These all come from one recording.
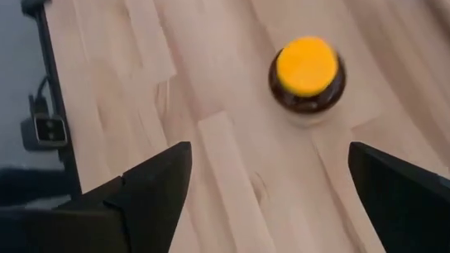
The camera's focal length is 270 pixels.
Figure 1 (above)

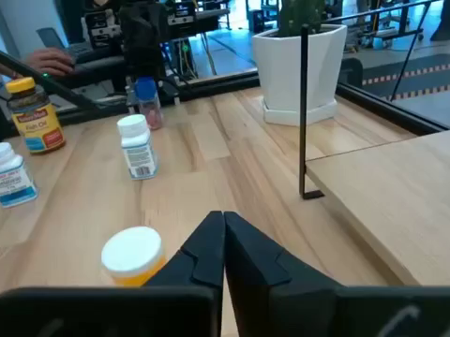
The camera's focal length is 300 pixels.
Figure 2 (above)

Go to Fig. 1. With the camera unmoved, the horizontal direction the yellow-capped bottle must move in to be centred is left.
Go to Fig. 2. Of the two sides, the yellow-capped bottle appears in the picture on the left.
